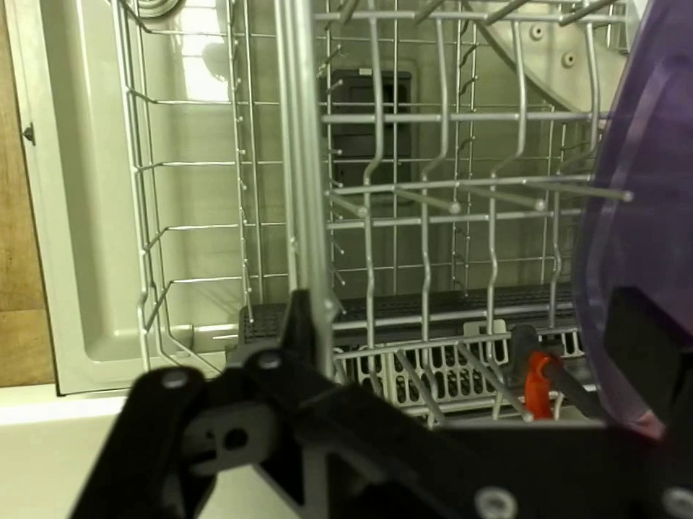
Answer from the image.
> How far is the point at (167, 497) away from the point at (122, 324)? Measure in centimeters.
60.4 centimetres
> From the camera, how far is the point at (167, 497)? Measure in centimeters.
8.1 centimetres
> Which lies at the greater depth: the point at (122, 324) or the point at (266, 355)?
the point at (122, 324)
